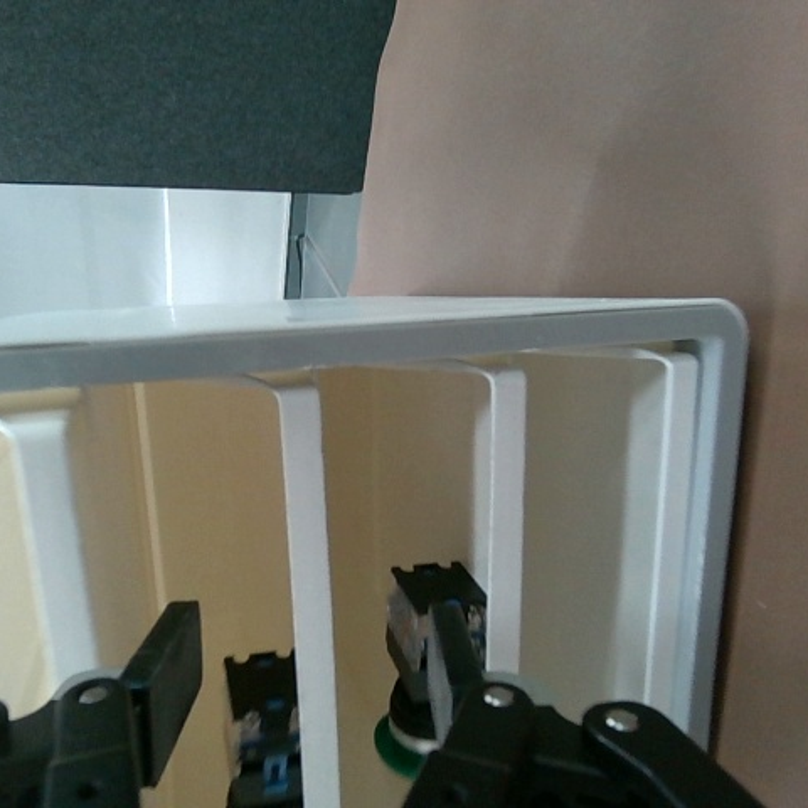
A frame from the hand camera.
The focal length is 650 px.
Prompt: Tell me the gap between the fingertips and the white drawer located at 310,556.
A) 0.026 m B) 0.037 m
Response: B

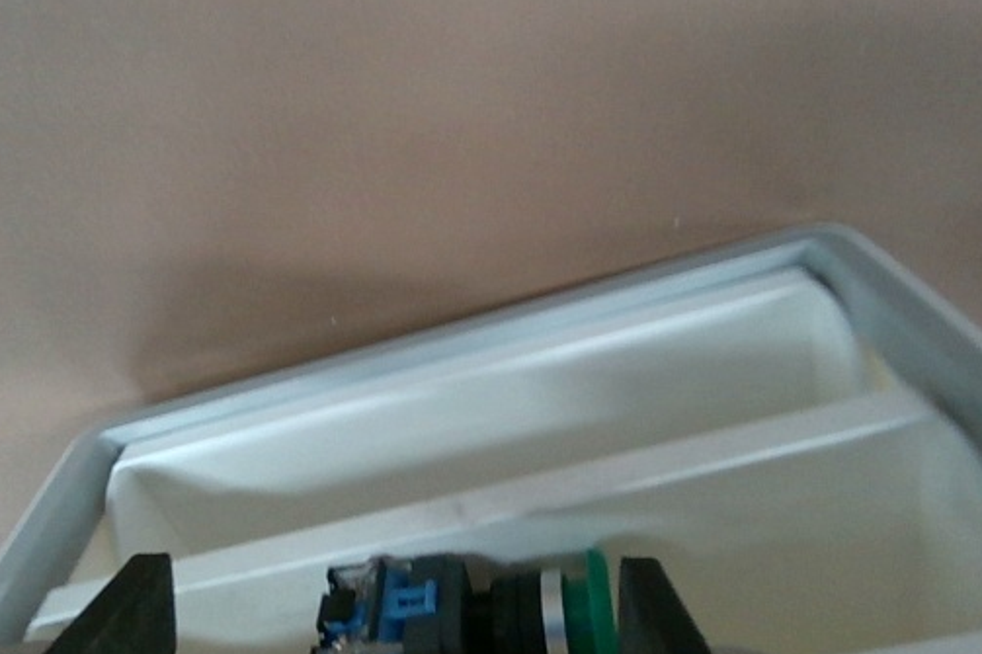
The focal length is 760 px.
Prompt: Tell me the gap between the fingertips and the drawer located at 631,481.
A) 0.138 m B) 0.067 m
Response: B

